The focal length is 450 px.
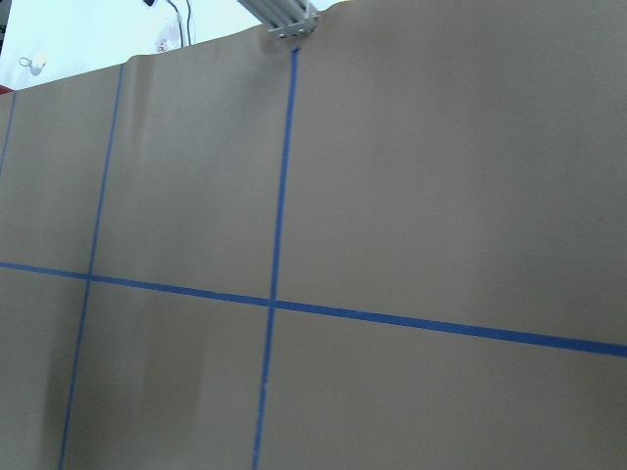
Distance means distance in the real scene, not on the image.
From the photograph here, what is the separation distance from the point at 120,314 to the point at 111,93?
0.403 m

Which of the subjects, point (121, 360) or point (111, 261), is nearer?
point (121, 360)

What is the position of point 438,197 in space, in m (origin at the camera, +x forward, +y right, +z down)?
(0.494, 0.136, -0.039)

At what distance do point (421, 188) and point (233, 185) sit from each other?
0.892 ft

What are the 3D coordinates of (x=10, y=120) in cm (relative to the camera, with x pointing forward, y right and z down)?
(102.0, -68.7, -25.5)

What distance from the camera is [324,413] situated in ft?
1.717

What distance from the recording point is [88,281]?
78.0 cm

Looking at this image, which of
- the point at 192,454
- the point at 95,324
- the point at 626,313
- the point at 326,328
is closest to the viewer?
the point at 626,313

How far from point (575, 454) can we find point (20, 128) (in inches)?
44.85

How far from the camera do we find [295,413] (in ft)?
1.778

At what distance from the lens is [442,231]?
19.16 inches

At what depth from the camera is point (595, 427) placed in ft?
1.281

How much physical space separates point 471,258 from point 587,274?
0.339ft

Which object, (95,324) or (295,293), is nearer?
(295,293)

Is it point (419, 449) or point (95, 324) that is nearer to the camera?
point (419, 449)

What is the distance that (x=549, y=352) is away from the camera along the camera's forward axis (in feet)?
1.370

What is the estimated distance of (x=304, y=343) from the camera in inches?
21.67

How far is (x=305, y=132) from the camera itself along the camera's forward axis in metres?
0.592

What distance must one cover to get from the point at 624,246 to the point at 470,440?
23.1 cm

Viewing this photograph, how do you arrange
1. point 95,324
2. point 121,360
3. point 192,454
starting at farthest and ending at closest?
1. point 95,324
2. point 121,360
3. point 192,454

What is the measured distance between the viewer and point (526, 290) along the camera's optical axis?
1.432ft

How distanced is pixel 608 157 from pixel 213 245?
48.3 centimetres

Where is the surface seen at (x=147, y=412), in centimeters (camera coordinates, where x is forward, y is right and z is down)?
(66.4, -24.4, 26.4)
